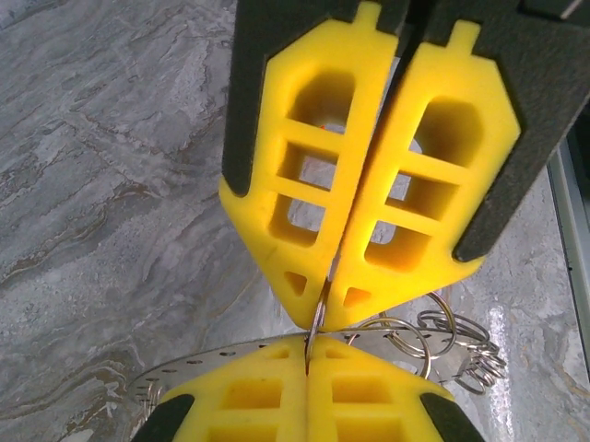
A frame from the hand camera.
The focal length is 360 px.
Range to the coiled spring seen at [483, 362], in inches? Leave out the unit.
8.4
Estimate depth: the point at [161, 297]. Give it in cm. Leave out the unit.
26.2
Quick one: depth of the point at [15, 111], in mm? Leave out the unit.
403
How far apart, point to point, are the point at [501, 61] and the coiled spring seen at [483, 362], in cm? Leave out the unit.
21.0
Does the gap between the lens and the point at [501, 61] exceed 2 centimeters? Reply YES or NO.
YES.
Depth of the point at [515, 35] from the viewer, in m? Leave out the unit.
0.050
